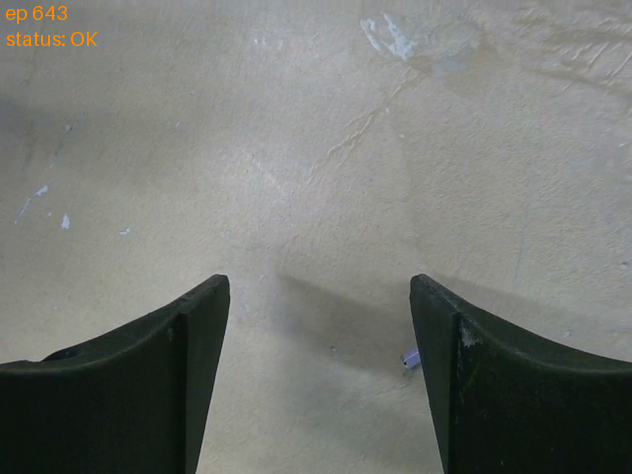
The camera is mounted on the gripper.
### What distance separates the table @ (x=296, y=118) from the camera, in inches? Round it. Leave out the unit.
7

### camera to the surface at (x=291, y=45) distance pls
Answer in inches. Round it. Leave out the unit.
7

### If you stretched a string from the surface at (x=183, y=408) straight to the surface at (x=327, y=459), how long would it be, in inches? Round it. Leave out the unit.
4

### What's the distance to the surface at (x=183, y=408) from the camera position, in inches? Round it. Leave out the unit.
4

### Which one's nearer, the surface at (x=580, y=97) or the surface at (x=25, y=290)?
surface at (x=580, y=97)

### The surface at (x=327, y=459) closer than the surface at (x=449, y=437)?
Nope.

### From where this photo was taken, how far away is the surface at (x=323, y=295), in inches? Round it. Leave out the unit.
7

